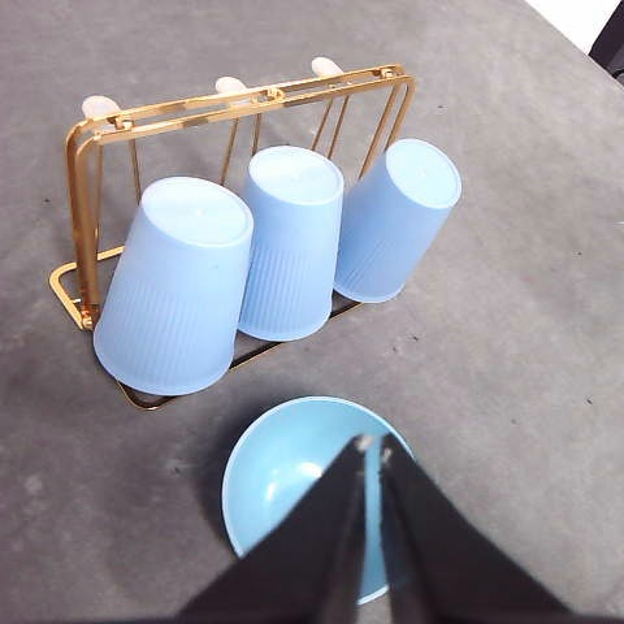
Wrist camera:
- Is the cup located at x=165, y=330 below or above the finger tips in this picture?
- Above
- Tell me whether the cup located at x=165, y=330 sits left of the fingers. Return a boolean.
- True
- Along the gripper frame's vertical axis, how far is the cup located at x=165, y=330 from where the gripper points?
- Down: 0.049 m
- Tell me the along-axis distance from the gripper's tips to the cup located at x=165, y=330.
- 0.189 m
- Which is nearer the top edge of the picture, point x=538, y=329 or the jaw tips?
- Point x=538, y=329
